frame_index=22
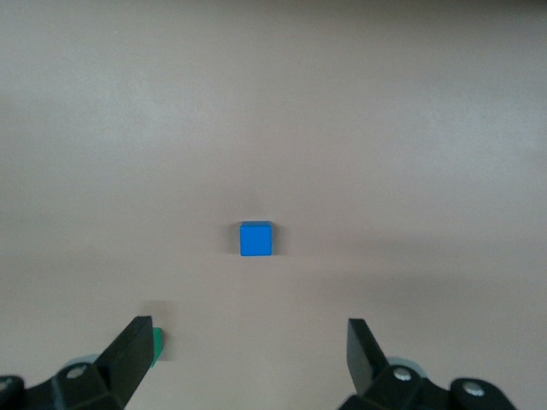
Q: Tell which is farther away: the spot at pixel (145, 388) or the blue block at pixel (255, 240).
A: the spot at pixel (145, 388)
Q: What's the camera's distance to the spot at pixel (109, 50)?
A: roughly 530 mm
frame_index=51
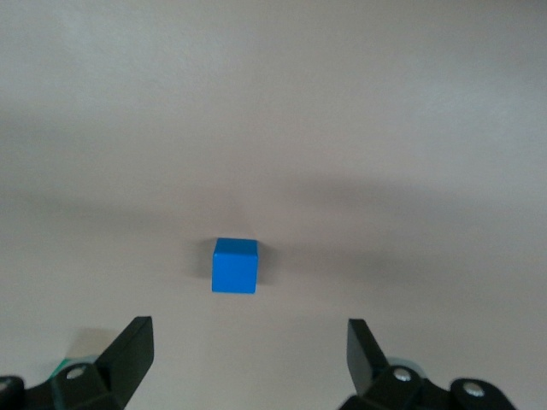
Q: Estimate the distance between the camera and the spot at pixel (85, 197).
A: roughly 389 mm
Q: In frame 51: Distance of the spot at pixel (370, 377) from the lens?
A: roughly 114 mm
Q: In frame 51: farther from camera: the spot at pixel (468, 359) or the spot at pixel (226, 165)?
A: the spot at pixel (468, 359)
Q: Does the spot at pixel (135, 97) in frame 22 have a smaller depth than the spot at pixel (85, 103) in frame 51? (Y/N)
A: N
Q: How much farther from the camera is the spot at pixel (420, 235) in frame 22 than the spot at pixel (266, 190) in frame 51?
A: 194 mm
